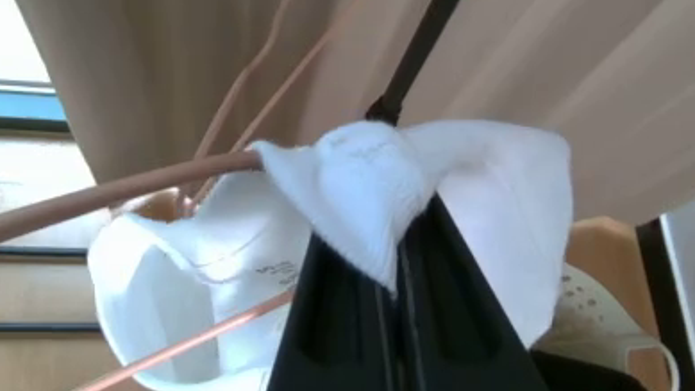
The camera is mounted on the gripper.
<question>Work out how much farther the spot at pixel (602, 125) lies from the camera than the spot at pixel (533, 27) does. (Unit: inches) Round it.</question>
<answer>9 in</answer>
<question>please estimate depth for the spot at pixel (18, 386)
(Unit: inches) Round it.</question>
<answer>43 in</answer>
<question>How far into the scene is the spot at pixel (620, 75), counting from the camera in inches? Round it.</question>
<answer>35 in</answer>
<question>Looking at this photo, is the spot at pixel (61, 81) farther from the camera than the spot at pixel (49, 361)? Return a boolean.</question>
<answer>false</answer>
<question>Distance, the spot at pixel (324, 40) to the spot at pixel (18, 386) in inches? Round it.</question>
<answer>36 in</answer>
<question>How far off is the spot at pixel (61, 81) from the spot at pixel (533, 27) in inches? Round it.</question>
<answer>26 in</answer>
